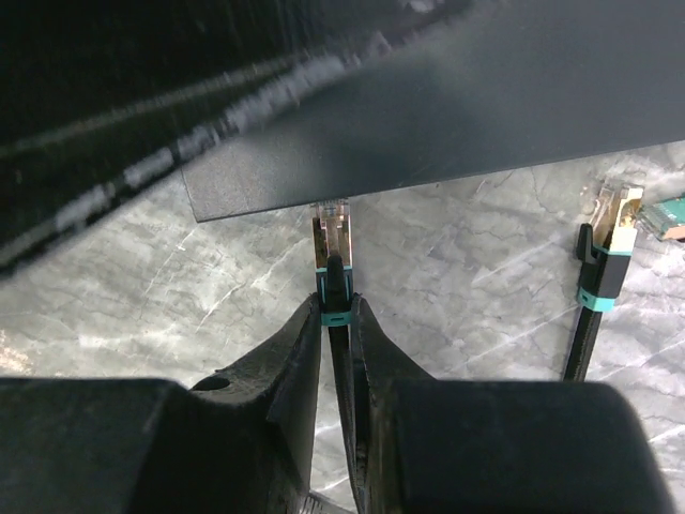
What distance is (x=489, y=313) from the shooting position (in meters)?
0.155

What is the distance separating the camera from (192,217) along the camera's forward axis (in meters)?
0.144

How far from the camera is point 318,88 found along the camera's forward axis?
0.106 metres

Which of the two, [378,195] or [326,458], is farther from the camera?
[326,458]

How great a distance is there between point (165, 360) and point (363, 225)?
94mm

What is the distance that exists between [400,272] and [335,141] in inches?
2.28

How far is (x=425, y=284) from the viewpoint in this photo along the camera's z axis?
0.498 feet

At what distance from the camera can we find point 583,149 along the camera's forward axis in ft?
0.363

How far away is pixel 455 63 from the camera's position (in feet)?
0.341

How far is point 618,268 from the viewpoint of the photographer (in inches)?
5.35

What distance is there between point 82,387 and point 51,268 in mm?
146

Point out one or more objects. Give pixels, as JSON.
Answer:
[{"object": "cable plug", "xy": [332, 230]}]

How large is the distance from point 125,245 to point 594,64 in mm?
154

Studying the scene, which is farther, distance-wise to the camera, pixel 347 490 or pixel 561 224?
pixel 347 490

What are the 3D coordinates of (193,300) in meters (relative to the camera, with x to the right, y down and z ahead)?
(-0.058, 0.017, 0.155)

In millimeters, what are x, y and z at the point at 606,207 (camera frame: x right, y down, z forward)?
(82, -15, 133)

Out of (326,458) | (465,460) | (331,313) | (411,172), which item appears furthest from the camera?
(326,458)

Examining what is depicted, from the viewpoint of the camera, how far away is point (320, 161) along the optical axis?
0.368 feet
